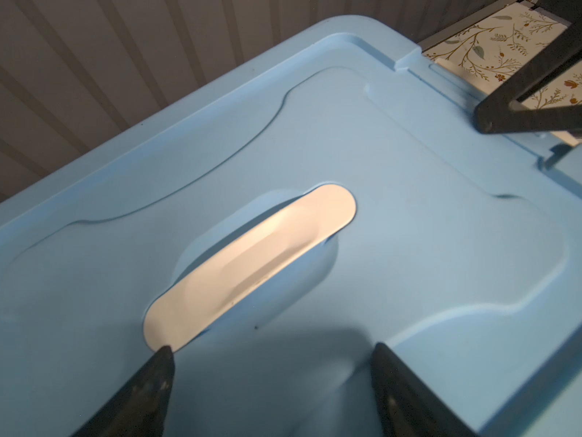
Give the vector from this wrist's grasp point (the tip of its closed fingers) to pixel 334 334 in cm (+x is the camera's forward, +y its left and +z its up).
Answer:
(0.9, -2.6, 0.7)

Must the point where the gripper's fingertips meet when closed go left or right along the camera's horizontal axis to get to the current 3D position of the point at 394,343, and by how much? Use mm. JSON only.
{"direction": "right", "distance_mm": 49}

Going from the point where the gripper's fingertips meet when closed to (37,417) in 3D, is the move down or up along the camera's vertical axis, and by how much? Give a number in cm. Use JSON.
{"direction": "down", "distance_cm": 2.6}

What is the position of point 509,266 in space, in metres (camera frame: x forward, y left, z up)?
(0.111, -0.092, -0.019)

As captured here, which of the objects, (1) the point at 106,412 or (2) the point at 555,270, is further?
(2) the point at 555,270

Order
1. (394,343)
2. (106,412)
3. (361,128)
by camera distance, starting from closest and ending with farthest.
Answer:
(106,412)
(394,343)
(361,128)

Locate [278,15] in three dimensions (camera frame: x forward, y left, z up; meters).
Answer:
(0.304, 0.017, 0.236)

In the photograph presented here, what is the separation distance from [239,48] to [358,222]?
29.2 centimetres

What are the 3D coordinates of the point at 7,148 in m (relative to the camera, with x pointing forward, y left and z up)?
(0.243, 0.312, 0.072)

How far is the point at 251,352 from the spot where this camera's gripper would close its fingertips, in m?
0.010

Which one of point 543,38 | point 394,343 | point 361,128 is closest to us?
point 394,343

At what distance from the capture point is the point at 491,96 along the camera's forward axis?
13.7 cm

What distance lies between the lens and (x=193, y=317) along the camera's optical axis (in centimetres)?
10.5

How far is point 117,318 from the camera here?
10.7cm

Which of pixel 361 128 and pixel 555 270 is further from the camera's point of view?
pixel 361 128

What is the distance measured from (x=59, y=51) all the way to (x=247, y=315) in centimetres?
29.5

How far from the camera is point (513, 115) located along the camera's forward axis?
0.133 meters

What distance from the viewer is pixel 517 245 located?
11.5 cm

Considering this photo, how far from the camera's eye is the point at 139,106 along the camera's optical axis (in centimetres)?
28.9

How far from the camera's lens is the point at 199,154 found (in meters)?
0.145

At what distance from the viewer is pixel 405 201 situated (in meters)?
0.126

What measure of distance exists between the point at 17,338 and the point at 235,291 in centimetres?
10.6

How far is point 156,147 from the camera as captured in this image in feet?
0.488

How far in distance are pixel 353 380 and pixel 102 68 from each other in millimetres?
336

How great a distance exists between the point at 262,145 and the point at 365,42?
10.3 cm

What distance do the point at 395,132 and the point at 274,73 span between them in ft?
0.289
